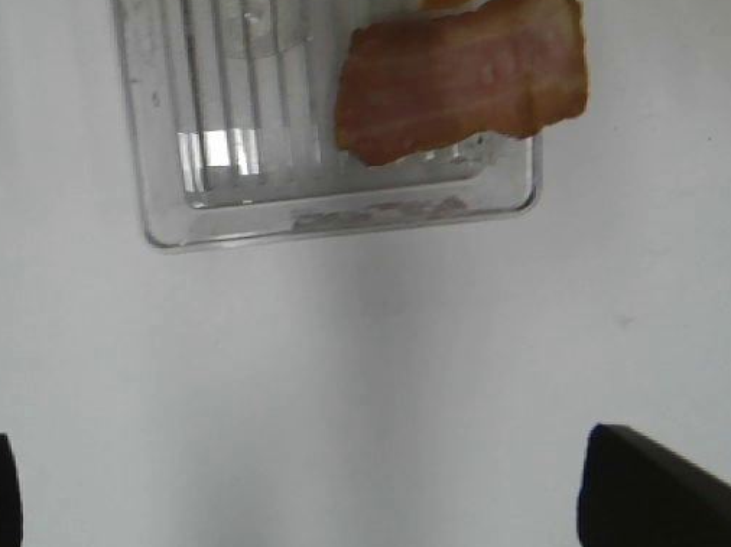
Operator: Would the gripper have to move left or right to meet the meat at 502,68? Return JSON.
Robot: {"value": "right"}
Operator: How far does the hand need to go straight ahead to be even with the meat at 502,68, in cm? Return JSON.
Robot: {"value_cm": 16.1}
